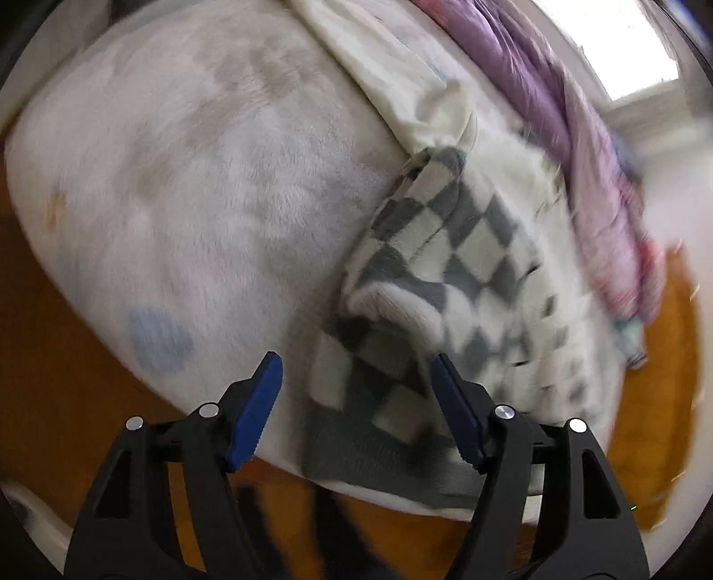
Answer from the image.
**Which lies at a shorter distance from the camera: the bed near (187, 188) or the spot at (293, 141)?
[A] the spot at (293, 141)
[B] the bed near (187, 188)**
B

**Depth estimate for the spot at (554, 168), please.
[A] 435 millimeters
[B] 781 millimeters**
A

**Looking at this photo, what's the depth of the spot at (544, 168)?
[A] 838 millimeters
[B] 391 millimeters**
B

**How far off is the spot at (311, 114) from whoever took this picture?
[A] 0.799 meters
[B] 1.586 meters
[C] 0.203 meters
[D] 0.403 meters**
C

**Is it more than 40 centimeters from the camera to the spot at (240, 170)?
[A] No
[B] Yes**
A

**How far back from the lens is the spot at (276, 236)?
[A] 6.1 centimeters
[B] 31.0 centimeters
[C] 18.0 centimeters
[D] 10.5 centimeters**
C

